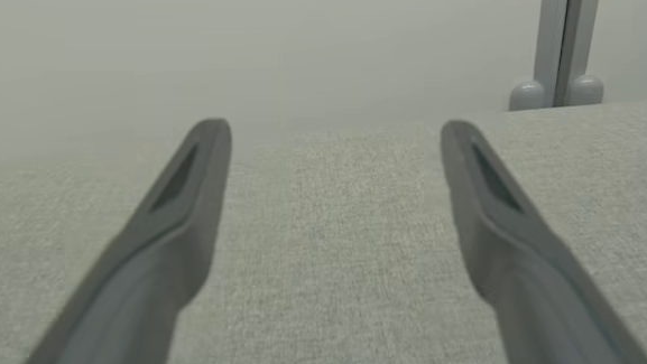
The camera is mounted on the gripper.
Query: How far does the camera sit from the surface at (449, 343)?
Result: 19.7 centimetres
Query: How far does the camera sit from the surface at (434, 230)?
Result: 24.6 centimetres
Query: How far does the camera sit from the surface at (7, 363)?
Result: 21.3 centimetres
